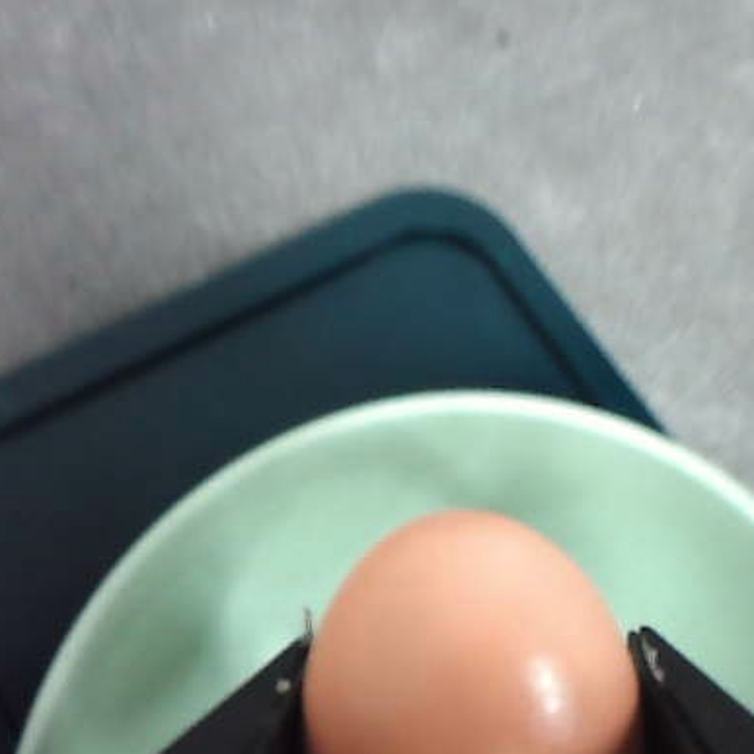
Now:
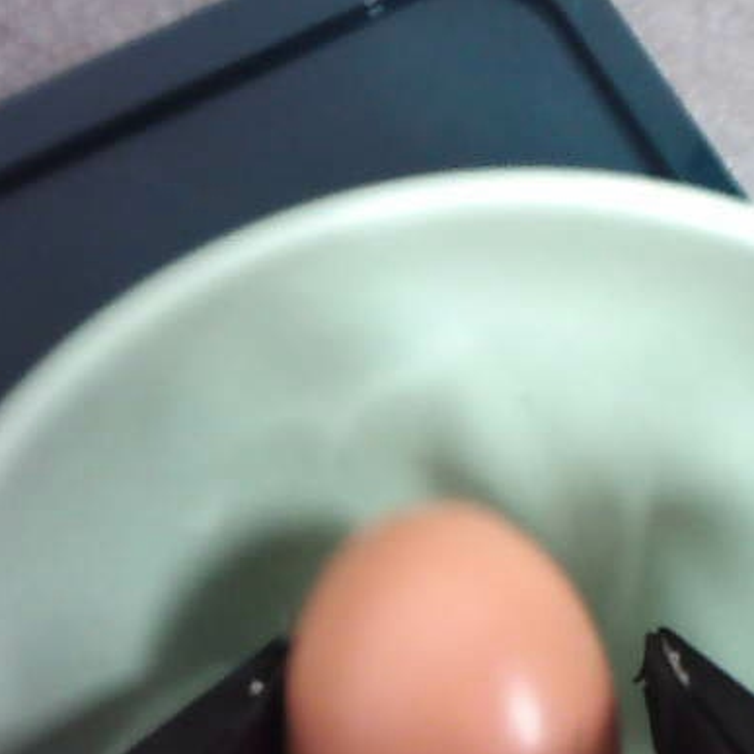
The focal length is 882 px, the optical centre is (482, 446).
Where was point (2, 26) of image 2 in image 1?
[72, 278]
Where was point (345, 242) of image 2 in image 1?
[333, 453]
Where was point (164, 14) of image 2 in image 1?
[195, 267]
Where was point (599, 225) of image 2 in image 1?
[508, 435]
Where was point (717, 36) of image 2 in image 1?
[614, 269]
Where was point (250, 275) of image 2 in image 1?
[267, 478]
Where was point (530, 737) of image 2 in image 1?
moved
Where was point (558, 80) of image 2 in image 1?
[493, 308]
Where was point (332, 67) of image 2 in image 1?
[322, 304]
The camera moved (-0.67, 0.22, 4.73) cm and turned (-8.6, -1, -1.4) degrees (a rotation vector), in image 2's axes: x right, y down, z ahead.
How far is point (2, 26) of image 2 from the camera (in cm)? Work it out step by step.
In image 1: (72, 278)
Lens distortion: small
With the camera's turn undone = (72, 278) rotated by (8.6, 1, 1.4) degrees = (80, 127)
Disparity in y = 127 − 26 = 101 px
Pixels from centre = 127 − 446 = -319 px
Depth = (focal length × move down − pixels from centre × move ahead) ÷ disparity = (882 × 0.22 − (-319) × 4.73) ÷ 101 = (194.04 − (-1508.87)) ÷ 101 = 1702.91 ÷ 101 = 16.9 cm
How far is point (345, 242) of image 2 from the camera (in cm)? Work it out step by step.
In image 1: (333, 453)
Lens distortion: small
With the camera's turn undone = (333, 453) rotated by (8.6, 1, 1.4) degrees = (349, 316)
Disparity in y = 316 − 242 = 74 px
Pixels from centre = 316 − 446 = -130 px
Depth = (focal length × move down − pixels from centre × move ahead) ÷ disparity = (882 × 0.22 − (-130) × 4.73) ÷ 74 = (194.04 − (-614.9)) ÷ 74 = 808.94 ÷ 74 = 10.9 cm
